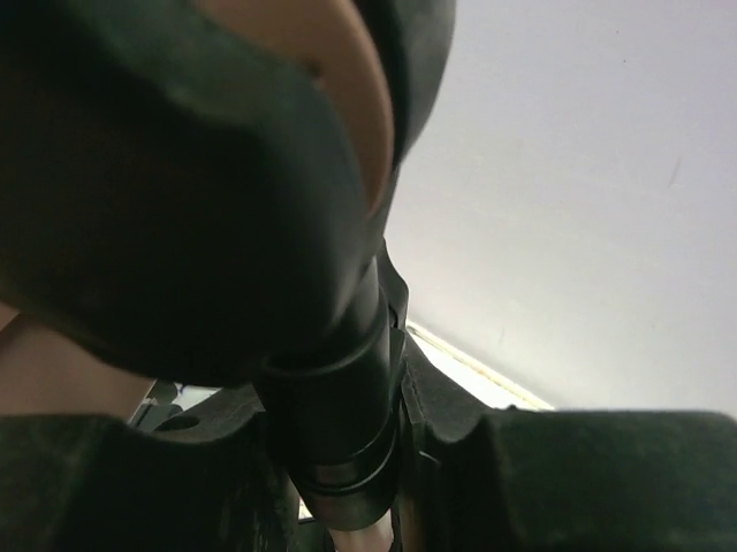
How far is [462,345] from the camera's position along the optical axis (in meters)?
0.670

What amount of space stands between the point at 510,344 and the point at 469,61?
1.143 ft

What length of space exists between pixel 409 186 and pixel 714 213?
0.346 meters

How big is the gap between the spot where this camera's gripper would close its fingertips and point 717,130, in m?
0.346

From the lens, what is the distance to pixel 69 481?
0.103 feet

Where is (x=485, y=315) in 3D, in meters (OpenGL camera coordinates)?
(0.153, -0.049, -0.609)

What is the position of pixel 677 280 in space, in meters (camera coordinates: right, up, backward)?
(0.274, -0.001, -0.401)

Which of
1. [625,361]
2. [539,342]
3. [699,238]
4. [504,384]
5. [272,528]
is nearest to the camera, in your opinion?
[272,528]

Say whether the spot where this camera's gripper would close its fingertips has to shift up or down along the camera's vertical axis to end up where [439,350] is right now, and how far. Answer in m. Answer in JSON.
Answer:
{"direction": "down", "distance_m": 0.087}

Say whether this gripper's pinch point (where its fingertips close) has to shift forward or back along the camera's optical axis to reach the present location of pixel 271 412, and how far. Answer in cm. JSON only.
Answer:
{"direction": "back", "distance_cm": 7.2}

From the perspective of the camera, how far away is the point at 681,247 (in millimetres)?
387

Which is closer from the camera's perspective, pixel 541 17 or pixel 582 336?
pixel 541 17

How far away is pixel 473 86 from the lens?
0.468m

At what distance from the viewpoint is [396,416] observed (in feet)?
0.296

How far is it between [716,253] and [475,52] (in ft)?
0.942

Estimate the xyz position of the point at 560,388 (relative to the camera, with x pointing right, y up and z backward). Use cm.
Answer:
(23.6, -13.7, -56.3)

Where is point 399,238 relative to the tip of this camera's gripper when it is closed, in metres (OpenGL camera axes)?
(0.046, 0.080, -0.529)

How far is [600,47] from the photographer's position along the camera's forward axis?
1.205 feet

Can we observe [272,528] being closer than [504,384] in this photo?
Yes

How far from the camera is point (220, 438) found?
61mm

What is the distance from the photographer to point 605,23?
0.357m

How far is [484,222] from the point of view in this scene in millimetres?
541

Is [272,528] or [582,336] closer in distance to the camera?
[272,528]

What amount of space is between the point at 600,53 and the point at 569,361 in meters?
0.332

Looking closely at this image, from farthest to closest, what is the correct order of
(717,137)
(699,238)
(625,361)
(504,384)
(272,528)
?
(504,384) > (625,361) > (699,238) > (717,137) > (272,528)

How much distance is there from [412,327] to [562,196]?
0.344m

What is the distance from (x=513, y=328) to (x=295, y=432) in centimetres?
53.9
